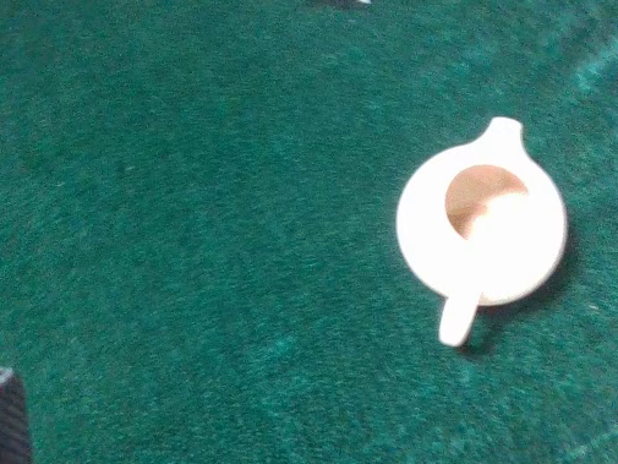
<question>Need to know the nearer one: point (126, 375) or point (33, 48).
Options: point (33, 48) | point (126, 375)</question>
<answer>point (126, 375)</answer>
<question>Given point (109, 383) and point (499, 55), return the one farther from the camera.
Options: point (499, 55) | point (109, 383)</question>
<answer>point (499, 55)</answer>
<question>Checking: how far is point (499, 55) from the cream teapot located at (481, 229)?
Options: 10 inches | 5 inches</question>
<answer>5 inches</answer>
<question>Estimate the distance from the camera to the cream teapot located at (481, 229).
Options: 17 inches | 35 inches</question>
<answer>17 inches</answer>
<question>Point (300, 70) further away than point (443, 174)?
Options: No | Yes</question>
<answer>Yes</answer>
<question>How far does point (453, 202) lie from the point of view of this shot?
Options: 26 inches | 16 inches</question>
<answer>16 inches</answer>
<question>I'd like to know the distance between point (33, 48) and point (109, 383).
Options: 19 inches | 9 inches</question>
<answer>9 inches</answer>
